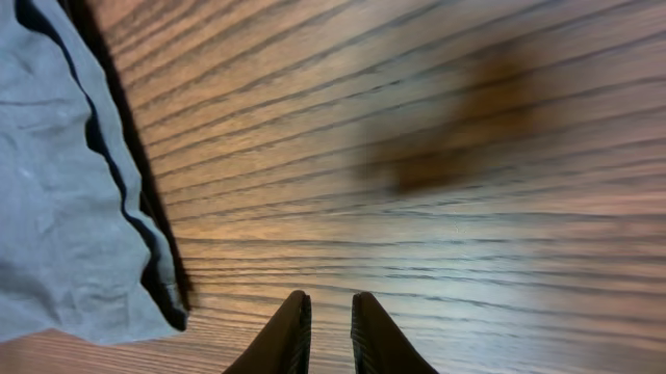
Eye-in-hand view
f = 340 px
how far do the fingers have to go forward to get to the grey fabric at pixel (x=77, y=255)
8.6cm
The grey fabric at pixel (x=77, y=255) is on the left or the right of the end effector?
Left
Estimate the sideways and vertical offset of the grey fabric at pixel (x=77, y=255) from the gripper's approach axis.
Left by 14.6cm and down by 4.5cm
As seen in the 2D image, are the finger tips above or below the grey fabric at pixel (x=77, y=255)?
Below
